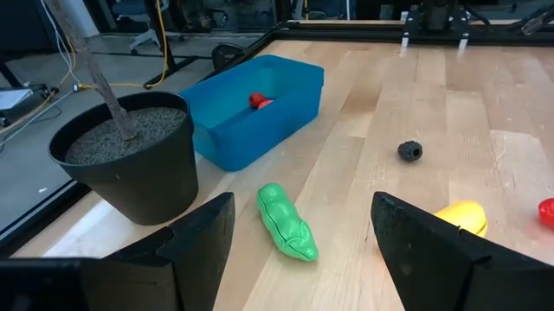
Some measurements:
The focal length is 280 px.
1. Is the tool tip left of the dark pot at (130, 159)?
No.
2. Determine the axial distance between the fingertips and the dark pot at (130, 159). Answer in inches. A rough figure will do.
4 inches.
3. how much further does the gripper need to advance to be level with the pea pod at (288, 223)
Answer in inches. A rough figure will do.
4 inches.
4. how far to strafe and how far to raise or lower to aim at the pea pod at (288, 223)
Answer in inches. A rough figure will do.
0 inches left, then 3 inches down.
